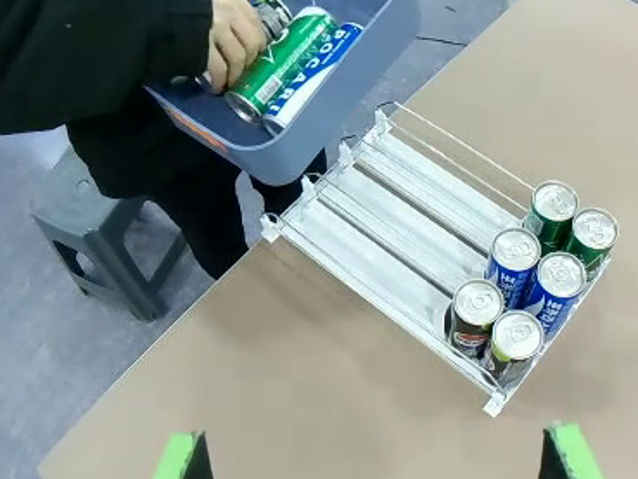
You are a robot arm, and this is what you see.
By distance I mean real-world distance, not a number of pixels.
**Question:** The spot at column 82, row 315 from the spot at column 542, row 61, distance? Tell me briefly.
**Answer:** Close to 149.5 cm.

**Question:** What is the direct line distance between the spot at column 535, row 82 and the spot at column 357, row 232? Tell me briefly.
**Answer:** Roughly 37.9 cm.

**Question:** For this image, determine the depth of the spot at column 625, row 14. Tell me briefly.
**Answer:** Close to 95.5 cm.

**Question:** Hey, which is nearer the camera, the spot at column 23, row 405 or the spot at column 357, row 232? Tell me briefly.
**Answer:** The spot at column 357, row 232, I think.

**Question:** So how far is the spot at column 625, row 14 from the spot at column 479, row 466? Tell me briefly.
**Answer:** 80.7 cm or so.

